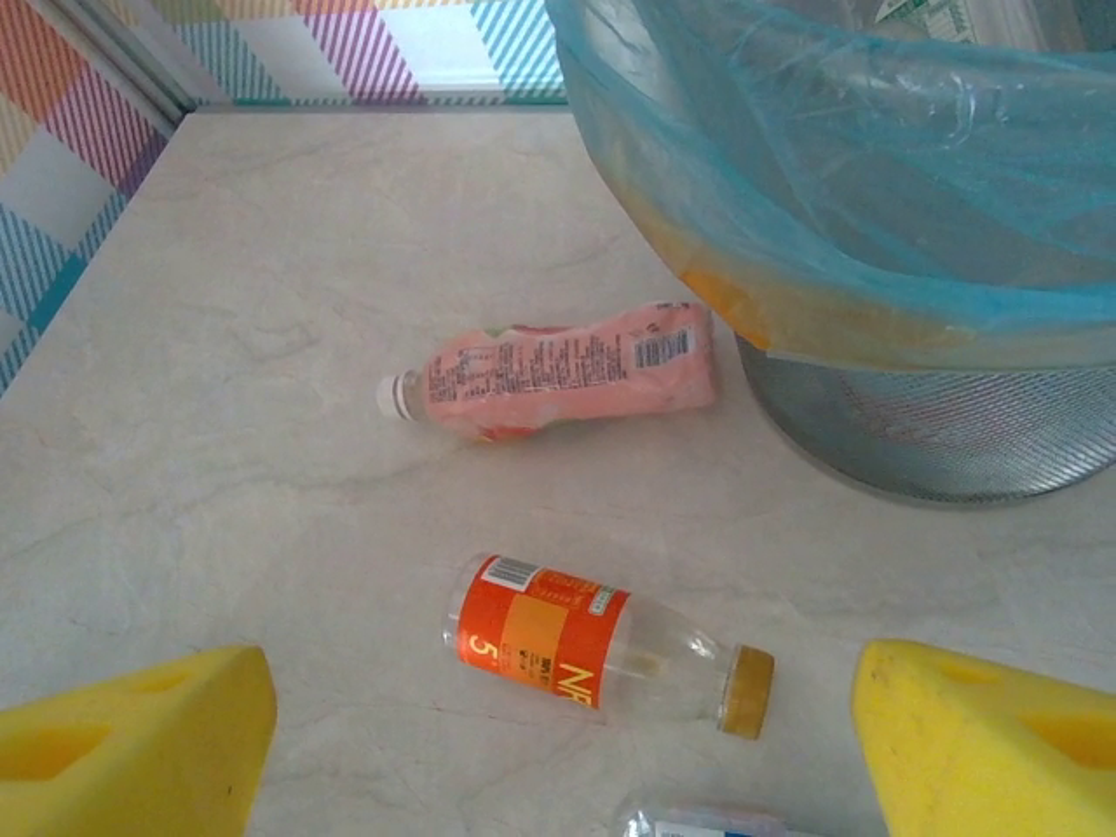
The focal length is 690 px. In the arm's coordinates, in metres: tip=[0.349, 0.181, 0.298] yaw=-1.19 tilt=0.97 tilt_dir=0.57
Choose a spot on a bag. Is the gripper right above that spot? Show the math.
Bag: pixel (881, 204)
Going straight down, the gripper lands at: (717, 752)
Error right in the image ~ 0.064 m
Error up in the image ~ 0.093 m
Image right, in the arm's axes = (cos(yaw), sin(yaw)) = (cos(-1.19), sin(-1.19)) = (0.372, -0.928)
Image up, in the arm's axes = (-sin(yaw), cos(yaw)) = (0.928, 0.372)
Move = error right * image right + error up * image up = 0.064 * (0.372, -0.928) + 0.093 * (0.928, 0.372) = (0.110, -0.025) m
Goal = tip + move = (0.349, 0.181) + (0.110, -0.025) = (0.459, 0.156) m
Length of the move = sqrt(0.110**2 + (-0.025)**2) = 0.113 m
Lined up (within 0.02 m)? 0.113 >= 0.02, so no
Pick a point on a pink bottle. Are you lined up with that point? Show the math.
Pink bottle: pixel (494, 384)
Going straight down, the gripper lands at: (717, 752)
Error right in the image ~ -0.097 m
Error up in the image ~ 0.190 m
Image right, in the arm's axes = (cos(yaw), sin(yaw)) = (cos(-1.19), sin(-1.19)) = (0.372, -0.928)
Image up, in the arm's axes = (-sin(yaw), cos(yaw)) = (0.928, 0.372)
Move = error right * image right + error up * image up = -0.097 * (0.372, -0.928) + 0.190 * (0.928, 0.372) = (0.140, 0.161) m
Goal = tip + move = (0.349, 0.181) + (0.140, 0.161) = (0.489, 0.342) m
Length of the move = sqrt(0.140**2 + 0.161**2) = 0.213 m
Lined up (within 0.02 m)? 0.213 >= 0.02, so no
